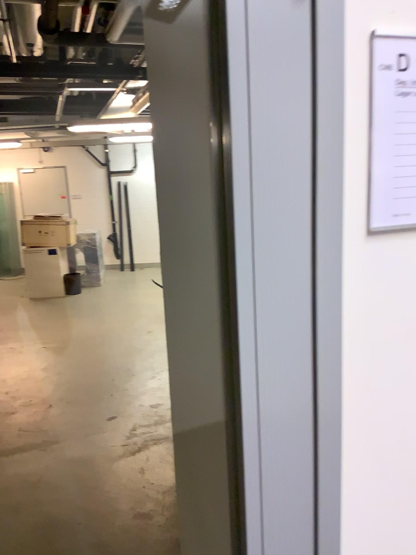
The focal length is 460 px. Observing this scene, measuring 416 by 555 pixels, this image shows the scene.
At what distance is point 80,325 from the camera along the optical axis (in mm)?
2596

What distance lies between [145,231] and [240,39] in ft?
7.46

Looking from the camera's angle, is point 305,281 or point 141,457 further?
point 141,457

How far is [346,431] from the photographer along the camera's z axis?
0.59 metres

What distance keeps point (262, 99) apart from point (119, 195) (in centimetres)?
220

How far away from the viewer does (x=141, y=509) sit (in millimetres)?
2699

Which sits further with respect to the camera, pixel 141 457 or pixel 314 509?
pixel 141 457

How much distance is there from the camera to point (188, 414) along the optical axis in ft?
3.98

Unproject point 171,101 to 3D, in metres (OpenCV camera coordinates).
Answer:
(-0.08, -0.38, 1.03)

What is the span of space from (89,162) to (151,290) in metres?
0.81

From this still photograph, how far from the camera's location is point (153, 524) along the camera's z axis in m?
2.60

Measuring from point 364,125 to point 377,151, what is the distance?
1.3 inches

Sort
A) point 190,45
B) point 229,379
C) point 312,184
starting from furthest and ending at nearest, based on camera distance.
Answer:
point 190,45, point 229,379, point 312,184

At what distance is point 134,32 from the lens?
255 centimetres

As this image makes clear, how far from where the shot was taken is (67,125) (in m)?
2.44

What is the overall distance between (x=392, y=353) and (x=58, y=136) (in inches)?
89.2

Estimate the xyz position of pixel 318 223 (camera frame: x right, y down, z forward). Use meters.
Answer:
(0.12, -0.05, 0.51)

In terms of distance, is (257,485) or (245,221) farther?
(257,485)

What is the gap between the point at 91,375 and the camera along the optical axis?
8.85 ft

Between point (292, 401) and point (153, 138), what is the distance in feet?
2.88

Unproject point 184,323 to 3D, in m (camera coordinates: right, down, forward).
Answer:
(-0.06, 0.13, 1.15)

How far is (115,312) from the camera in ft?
8.80

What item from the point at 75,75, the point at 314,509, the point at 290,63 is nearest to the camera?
the point at 290,63
